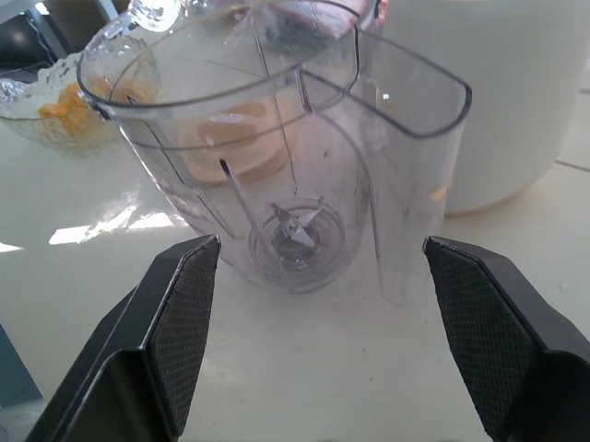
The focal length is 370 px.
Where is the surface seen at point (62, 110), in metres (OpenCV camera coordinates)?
(-0.270, -0.130, 0.422)

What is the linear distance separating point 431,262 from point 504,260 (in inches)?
0.97

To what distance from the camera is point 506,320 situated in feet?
0.211

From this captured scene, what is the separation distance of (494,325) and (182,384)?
0.199 feet

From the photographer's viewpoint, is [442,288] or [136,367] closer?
[136,367]

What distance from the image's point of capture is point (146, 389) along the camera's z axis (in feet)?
0.194

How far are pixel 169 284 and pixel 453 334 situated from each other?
0.216 ft

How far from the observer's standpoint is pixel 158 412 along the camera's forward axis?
62 millimetres

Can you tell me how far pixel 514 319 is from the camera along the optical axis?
0.205 ft

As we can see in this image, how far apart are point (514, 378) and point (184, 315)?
2.42 inches

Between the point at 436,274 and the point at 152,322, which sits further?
the point at 436,274

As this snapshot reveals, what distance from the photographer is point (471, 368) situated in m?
0.076

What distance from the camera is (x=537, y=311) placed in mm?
62

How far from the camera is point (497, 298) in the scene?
67 millimetres

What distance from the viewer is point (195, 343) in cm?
7.7

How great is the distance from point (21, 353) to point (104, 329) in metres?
0.307

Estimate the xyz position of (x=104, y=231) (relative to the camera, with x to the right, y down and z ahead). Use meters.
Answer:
(-0.181, 0.011, 0.349)

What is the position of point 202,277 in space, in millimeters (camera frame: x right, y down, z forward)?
(-21, 14, 86)

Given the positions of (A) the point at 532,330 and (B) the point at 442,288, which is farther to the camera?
(B) the point at 442,288

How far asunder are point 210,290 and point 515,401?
0.068m

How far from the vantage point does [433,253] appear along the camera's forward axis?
99mm
